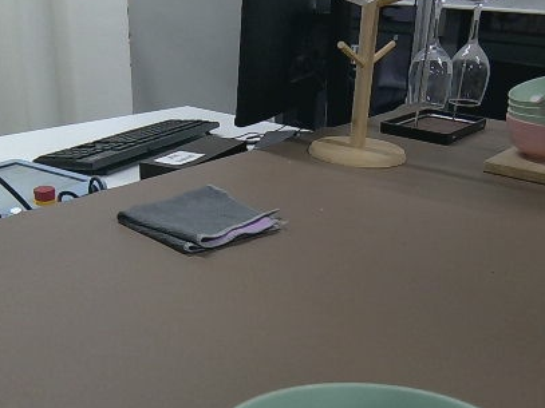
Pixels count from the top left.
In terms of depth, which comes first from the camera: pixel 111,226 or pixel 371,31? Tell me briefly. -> Pixel 111,226 is in front.
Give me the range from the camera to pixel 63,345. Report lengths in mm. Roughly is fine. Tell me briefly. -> It's roughly 423mm from the lens.
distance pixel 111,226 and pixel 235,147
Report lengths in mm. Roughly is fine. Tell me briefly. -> I'd say 514mm.
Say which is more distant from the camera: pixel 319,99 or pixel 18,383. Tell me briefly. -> It would be pixel 319,99.
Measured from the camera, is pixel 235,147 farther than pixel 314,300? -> Yes.
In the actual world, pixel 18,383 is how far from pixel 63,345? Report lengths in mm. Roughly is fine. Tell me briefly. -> approx 46mm
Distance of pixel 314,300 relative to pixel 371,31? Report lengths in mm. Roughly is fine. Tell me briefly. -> Just about 522mm.
